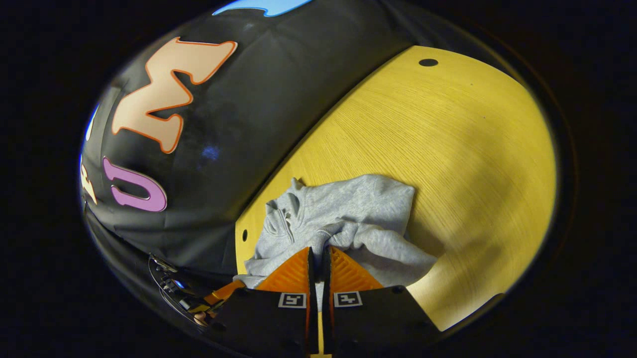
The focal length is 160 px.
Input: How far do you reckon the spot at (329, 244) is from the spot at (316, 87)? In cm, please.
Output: Around 37.9 cm
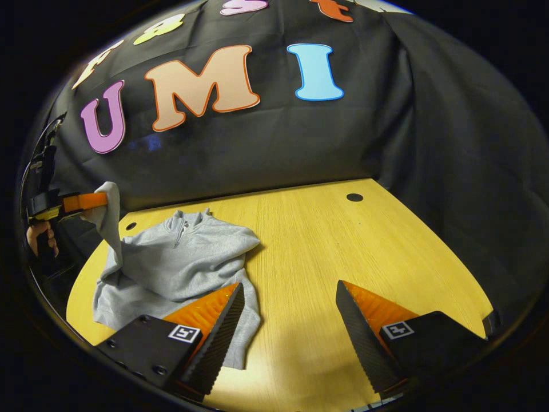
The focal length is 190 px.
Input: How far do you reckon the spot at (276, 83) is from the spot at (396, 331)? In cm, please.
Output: Around 68.9 cm
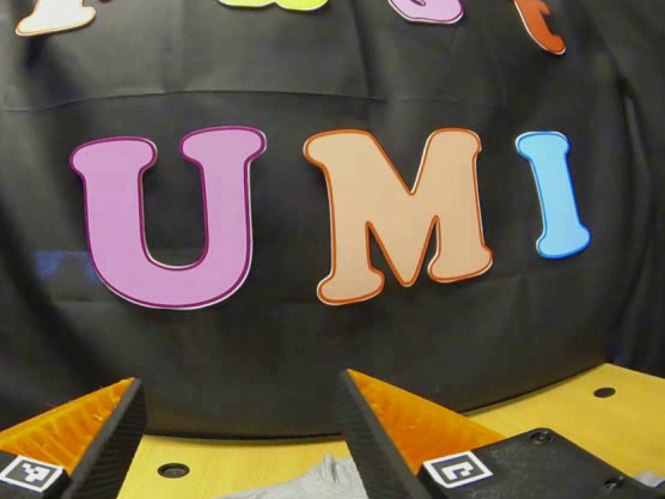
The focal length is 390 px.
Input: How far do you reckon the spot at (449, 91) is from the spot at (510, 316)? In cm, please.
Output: Around 48.9 cm
